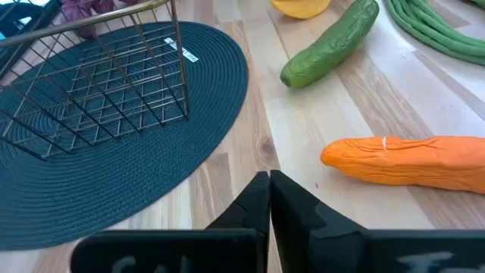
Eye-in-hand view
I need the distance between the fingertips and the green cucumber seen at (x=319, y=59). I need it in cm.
18.6 centimetres
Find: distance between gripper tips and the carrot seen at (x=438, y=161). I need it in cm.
13.3 centimetres
